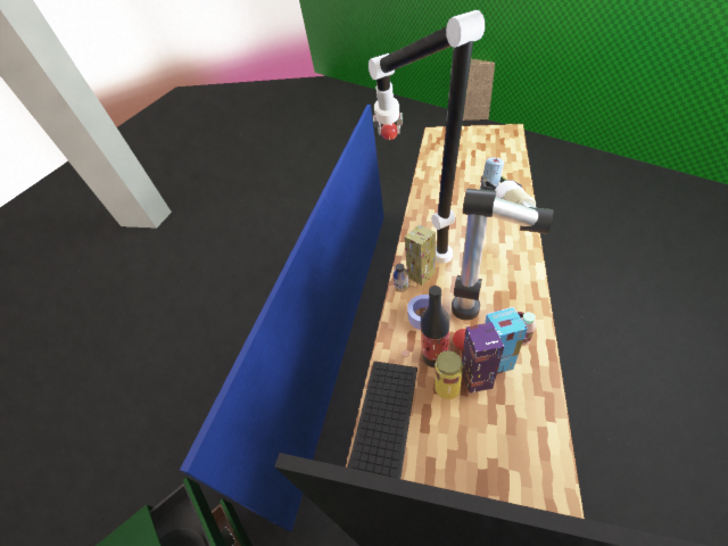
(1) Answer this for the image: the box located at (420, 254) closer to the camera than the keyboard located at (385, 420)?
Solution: No
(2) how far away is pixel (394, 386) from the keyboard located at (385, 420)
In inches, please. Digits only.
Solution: 3.8
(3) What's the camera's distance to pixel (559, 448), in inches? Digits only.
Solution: 33.2
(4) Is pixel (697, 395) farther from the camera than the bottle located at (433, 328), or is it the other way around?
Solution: pixel (697, 395)
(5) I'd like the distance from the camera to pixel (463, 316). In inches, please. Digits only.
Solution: 43.7
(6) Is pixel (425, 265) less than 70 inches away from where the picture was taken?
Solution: Yes
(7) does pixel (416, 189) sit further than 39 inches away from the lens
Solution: Yes
